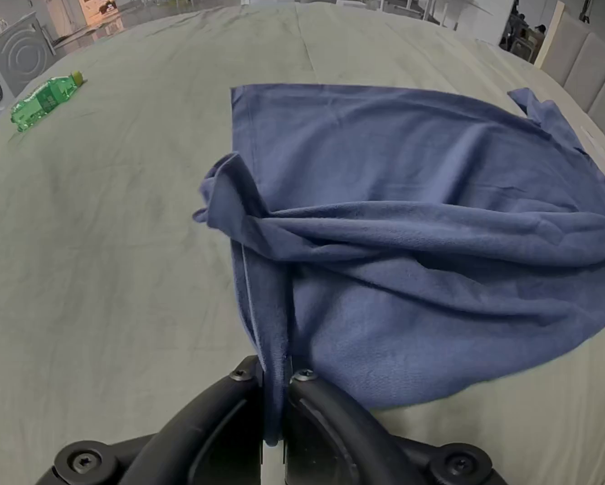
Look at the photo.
The 3D distance between point column 351, row 51 and point column 123, row 396 comes to 487 millimetres.
The 3D distance between point column 166, row 160 and point column 52, row 219 comes to 125 millimetres.
The 3D distance between point column 445, row 292 and point column 192, row 294 comes to 149 millimetres.
The range from the camera to point column 166, row 160 is 193 millimetres.
Measured from the camera, point column 52, row 219 is 158 millimetres away.
